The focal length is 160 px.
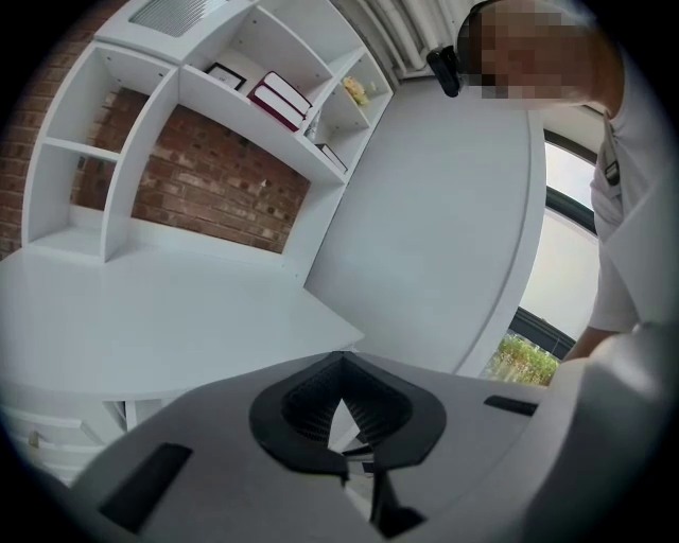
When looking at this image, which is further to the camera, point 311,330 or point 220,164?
point 220,164

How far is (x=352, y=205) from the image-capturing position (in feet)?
3.384

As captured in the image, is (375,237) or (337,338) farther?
(375,237)

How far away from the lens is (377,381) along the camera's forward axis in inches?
2.75

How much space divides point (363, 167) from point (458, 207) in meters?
0.708

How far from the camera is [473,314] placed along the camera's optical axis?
0.592 meters

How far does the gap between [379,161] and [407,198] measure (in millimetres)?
386

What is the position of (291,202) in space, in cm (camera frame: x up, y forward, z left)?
(39.0, 82.6, 27.5)

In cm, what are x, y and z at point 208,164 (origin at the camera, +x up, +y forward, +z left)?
(43.6, 46.5, 53.5)

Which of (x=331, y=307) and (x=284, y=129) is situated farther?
(x=331, y=307)

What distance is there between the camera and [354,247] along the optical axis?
38.68 inches

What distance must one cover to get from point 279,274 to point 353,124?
2.735ft

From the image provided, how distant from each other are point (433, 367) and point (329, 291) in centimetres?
74.3

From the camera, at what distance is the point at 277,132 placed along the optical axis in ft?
1.311

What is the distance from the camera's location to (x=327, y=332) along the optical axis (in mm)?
474

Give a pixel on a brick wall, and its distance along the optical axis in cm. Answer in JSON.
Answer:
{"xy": [201, 192], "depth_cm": 49.4}

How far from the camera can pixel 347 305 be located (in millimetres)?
964

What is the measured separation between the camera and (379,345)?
0.826 m
